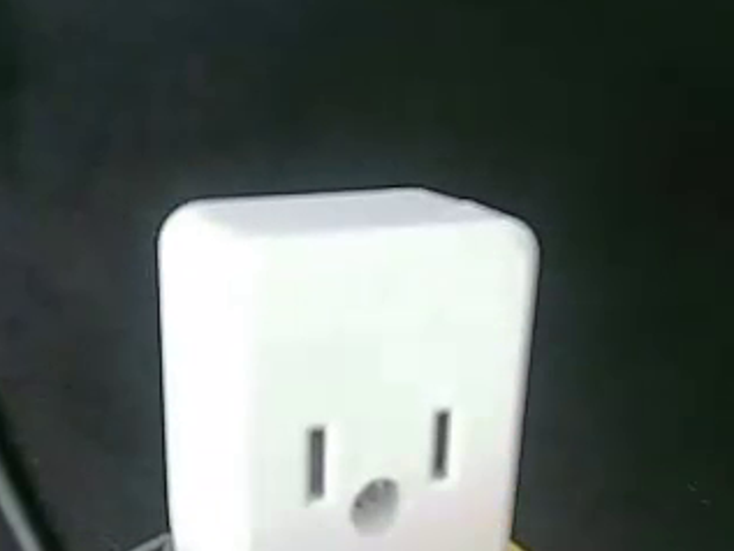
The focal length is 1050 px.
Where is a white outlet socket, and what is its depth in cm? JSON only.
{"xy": [346, 329], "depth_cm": 10.0}
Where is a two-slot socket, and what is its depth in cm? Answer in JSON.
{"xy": [371, 510], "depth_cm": 10.9}
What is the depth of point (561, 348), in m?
0.159
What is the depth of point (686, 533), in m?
0.163
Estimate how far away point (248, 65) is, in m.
0.156
